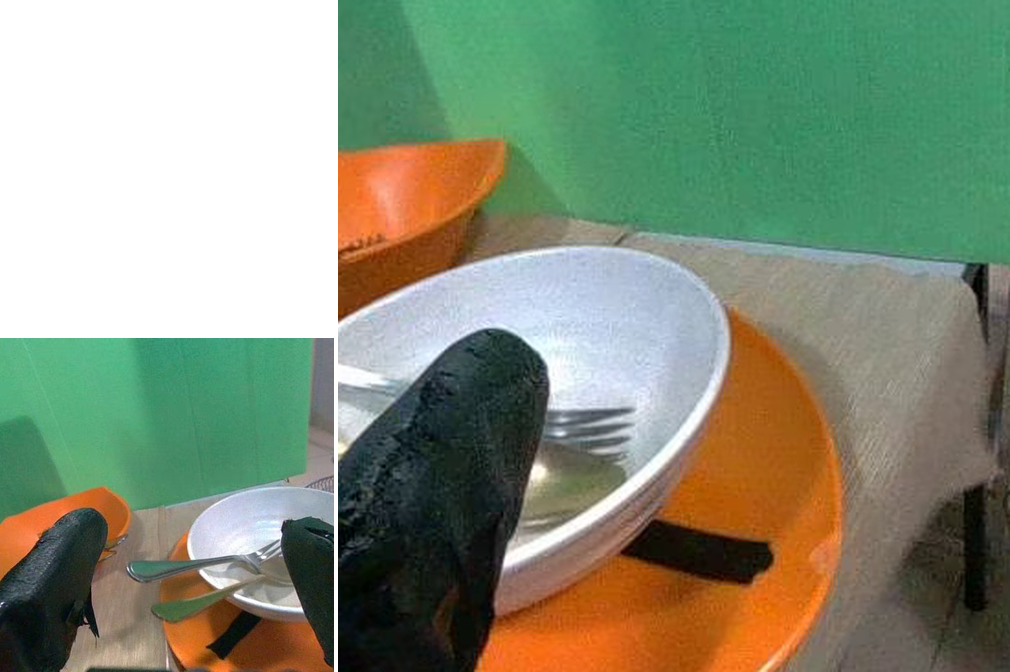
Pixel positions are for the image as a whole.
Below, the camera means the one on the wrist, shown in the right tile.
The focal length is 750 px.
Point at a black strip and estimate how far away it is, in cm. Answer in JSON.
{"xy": [693, 549], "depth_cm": 24.3}
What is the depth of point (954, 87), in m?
0.330
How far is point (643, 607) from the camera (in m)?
0.229
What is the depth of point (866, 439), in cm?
28.9
